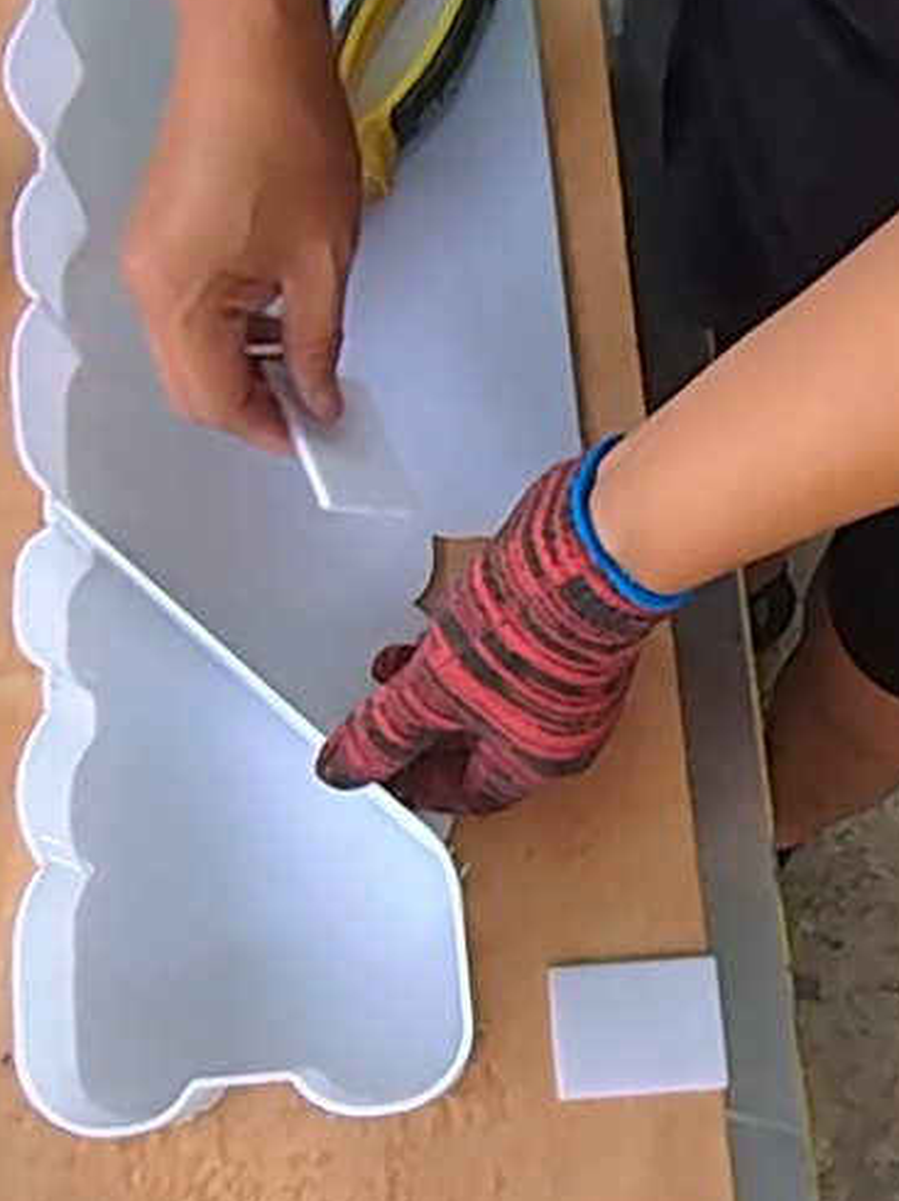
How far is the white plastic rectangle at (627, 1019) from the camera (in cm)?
52.3
